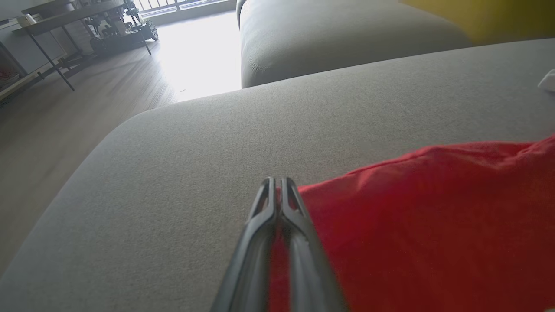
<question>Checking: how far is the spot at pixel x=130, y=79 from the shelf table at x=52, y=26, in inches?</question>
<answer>Just about 24.0in.</answer>
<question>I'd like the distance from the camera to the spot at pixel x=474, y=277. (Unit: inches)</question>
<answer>Roughly 4.0in.</answer>
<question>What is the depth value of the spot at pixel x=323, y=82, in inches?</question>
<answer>The camera is 11.5in from the spot at pixel x=323, y=82.</answer>
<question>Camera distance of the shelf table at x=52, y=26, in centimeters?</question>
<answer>About 134.7cm.</answer>
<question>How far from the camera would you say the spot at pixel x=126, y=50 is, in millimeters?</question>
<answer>About 2081mm from the camera.</answer>
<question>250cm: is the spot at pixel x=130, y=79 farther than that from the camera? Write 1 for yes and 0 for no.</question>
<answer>0</answer>
